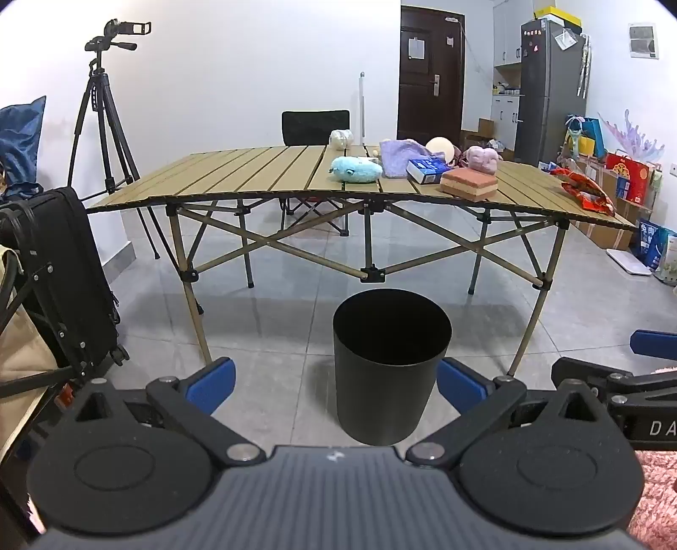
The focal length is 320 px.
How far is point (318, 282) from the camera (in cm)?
118.3
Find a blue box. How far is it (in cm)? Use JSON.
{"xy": [426, 169], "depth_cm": 52.6}
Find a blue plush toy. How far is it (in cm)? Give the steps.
Location: (349, 169)
Edge pixels: (331, 168), (382, 172)
Apparent span = sqrt((382 - 331)^2 + (172 - 168)^2) = 51 px
True span: about 8.8 cm
Distance = focal length * true span / apparent span = 320 * 8.8 / 51 = 55.2 cm
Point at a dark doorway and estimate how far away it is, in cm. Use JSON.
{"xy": [431, 37], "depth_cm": 322.4}
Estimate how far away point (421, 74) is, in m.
3.54
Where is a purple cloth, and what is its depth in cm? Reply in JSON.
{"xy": [398, 151], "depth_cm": 57.5}
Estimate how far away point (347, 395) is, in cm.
56.9
